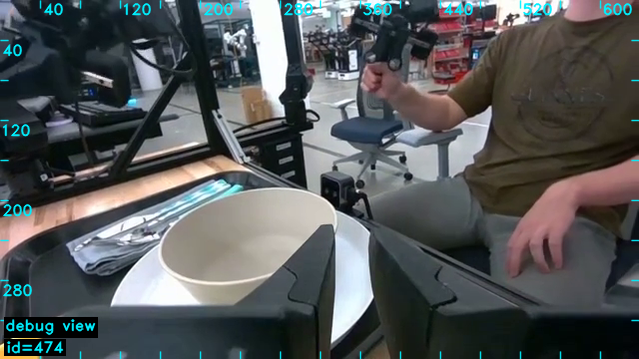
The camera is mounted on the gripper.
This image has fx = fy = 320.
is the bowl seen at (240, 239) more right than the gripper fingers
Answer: no
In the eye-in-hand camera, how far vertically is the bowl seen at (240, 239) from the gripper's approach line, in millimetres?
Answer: 144 mm down
